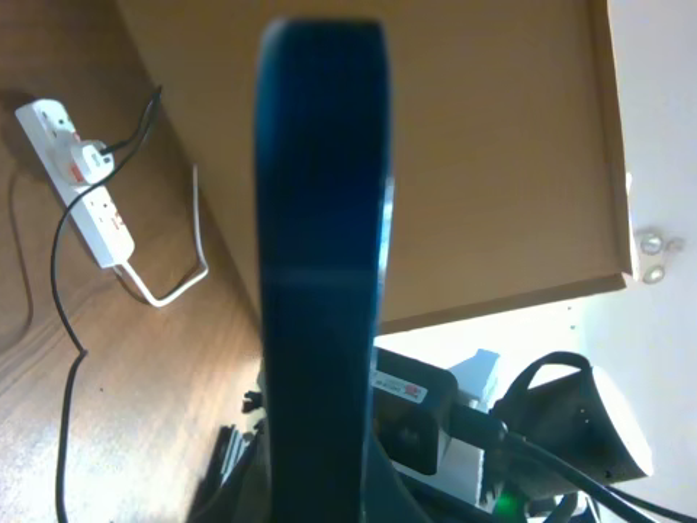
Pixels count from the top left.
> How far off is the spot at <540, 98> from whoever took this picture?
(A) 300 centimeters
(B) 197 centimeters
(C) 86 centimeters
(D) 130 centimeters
(C) 86 centimeters
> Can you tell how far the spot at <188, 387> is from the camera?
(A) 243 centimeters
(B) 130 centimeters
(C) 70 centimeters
(C) 70 centimeters
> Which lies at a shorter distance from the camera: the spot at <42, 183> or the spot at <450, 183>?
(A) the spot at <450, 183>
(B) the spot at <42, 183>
(B) the spot at <42, 183>
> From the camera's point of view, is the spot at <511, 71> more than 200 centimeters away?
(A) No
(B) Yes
(A) No
